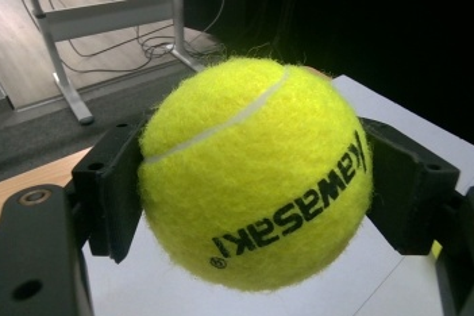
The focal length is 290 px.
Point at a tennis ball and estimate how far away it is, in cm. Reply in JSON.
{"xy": [255, 178], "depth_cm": 7.3}
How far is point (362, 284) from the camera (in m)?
0.314
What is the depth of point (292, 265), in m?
0.081
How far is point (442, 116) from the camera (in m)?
1.085
